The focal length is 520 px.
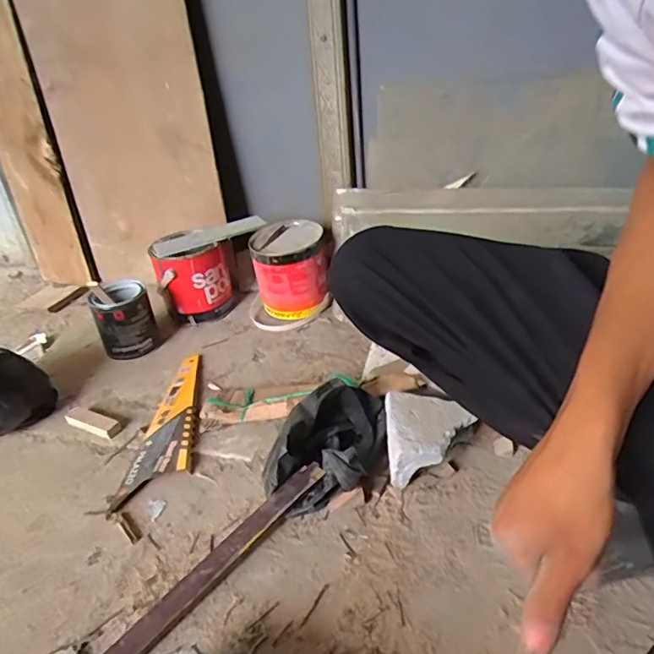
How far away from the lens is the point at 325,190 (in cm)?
115.2

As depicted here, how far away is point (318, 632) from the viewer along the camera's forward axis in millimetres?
561

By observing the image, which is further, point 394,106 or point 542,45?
point 394,106

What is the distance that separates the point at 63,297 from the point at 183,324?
0.400 metres

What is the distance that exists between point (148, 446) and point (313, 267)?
0.460m

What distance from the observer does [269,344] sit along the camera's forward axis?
103.3 cm

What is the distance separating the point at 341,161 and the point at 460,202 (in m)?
0.271

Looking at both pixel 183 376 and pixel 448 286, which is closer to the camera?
pixel 448 286

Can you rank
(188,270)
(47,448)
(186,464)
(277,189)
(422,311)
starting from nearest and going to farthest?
(422,311) → (186,464) → (47,448) → (188,270) → (277,189)

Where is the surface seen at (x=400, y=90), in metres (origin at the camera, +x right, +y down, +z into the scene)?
(0.151, -0.483, 1.071)

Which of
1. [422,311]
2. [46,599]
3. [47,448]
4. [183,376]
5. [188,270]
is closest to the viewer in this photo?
[422,311]

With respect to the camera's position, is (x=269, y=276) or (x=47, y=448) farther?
(x=269, y=276)

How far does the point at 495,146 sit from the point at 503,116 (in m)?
0.057

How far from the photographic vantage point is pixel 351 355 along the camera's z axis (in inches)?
38.83

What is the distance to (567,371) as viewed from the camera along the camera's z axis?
17.27 inches

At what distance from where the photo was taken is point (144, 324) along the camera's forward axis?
1.010 metres

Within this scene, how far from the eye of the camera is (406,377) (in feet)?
2.752

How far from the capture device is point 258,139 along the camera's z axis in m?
1.342

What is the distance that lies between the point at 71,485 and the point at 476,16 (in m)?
1.074

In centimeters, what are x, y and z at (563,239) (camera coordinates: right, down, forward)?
(44.7, -16.5, 99.2)

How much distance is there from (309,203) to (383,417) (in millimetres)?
886

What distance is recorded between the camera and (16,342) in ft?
3.884

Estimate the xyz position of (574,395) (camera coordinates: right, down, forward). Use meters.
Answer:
(0.165, 0.046, 0.349)
